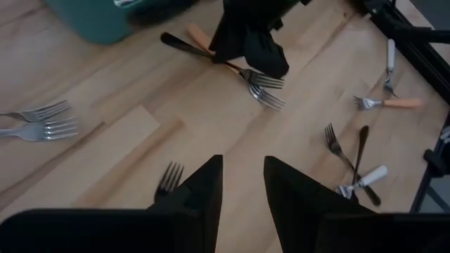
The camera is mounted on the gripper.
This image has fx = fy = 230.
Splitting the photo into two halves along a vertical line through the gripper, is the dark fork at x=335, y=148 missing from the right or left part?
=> left
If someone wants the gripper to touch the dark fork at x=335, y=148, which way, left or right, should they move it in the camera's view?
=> right
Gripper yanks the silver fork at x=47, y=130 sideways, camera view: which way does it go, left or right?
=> right
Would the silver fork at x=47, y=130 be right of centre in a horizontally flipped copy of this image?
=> yes
